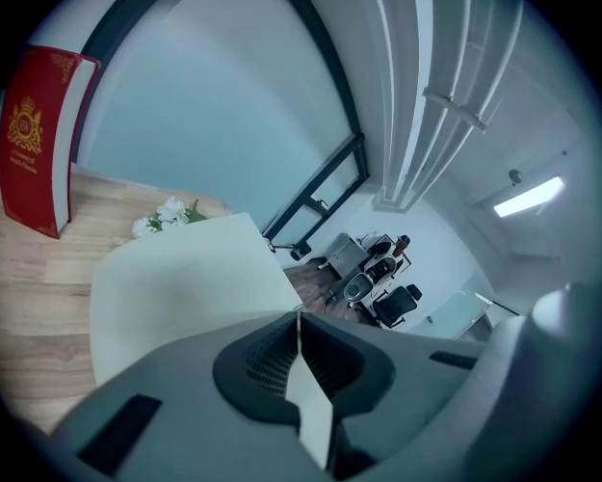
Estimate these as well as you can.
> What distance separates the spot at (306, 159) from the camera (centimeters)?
About 115.9 cm.
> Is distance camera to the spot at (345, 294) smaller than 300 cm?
yes
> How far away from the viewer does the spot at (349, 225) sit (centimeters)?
Depth: 236.7 cm.
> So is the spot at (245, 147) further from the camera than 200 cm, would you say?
no
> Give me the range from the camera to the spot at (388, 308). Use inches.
Somewhere near 88.2 in.
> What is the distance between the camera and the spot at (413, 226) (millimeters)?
Roughly 2393 mm.
